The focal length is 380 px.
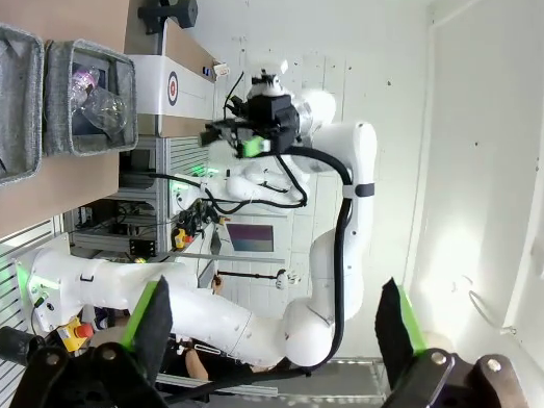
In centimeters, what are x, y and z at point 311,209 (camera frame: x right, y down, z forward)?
(36.5, 5.3, 347.4)

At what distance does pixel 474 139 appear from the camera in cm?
237.0

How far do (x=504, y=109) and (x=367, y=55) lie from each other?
5.132ft

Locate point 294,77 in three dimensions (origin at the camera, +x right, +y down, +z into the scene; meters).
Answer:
(0.214, -1.145, 3.304)

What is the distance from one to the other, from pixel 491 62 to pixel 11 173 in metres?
2.615

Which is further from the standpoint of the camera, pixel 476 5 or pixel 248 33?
pixel 248 33

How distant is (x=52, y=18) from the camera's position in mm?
571

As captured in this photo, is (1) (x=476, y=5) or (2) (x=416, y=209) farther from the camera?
(2) (x=416, y=209)

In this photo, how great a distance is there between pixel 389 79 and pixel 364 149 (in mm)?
2872

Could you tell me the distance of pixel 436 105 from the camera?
3.064 meters

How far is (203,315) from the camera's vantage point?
749mm

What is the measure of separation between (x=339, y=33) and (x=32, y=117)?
320.9 cm

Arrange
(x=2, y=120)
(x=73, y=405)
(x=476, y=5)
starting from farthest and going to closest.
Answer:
(x=476, y=5)
(x=2, y=120)
(x=73, y=405)

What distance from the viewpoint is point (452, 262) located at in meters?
2.604

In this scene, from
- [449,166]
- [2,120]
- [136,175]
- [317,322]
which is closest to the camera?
[2,120]

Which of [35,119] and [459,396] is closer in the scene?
[459,396]

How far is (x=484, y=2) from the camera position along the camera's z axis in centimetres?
208.8

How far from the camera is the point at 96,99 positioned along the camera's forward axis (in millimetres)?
714

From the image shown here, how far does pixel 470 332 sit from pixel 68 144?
2.508m

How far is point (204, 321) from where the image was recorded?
2.456 feet

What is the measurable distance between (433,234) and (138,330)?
326.0 cm

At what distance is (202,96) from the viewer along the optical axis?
242.8cm

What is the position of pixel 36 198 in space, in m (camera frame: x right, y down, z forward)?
(-0.438, -0.009, 0.612)
